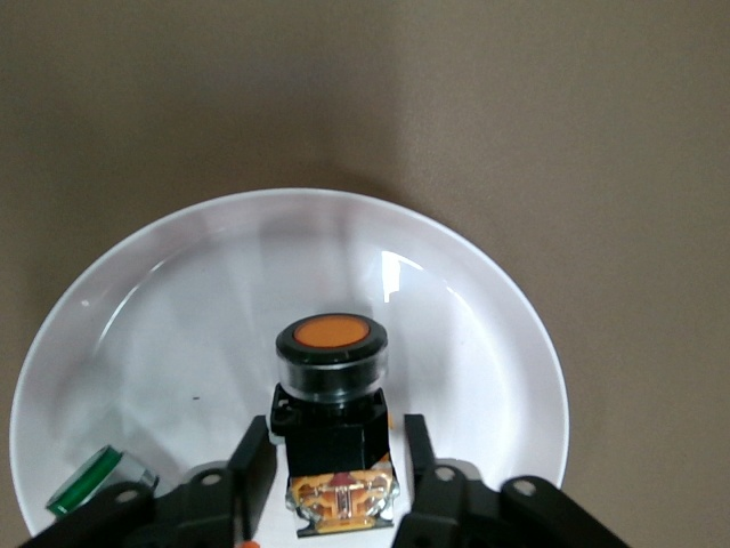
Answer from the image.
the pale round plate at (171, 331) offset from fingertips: 5 centimetres left, 4 centimetres up, 1 centimetre back
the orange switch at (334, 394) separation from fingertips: 4 centimetres
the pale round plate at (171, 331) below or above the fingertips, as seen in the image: above
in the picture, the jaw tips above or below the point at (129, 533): above
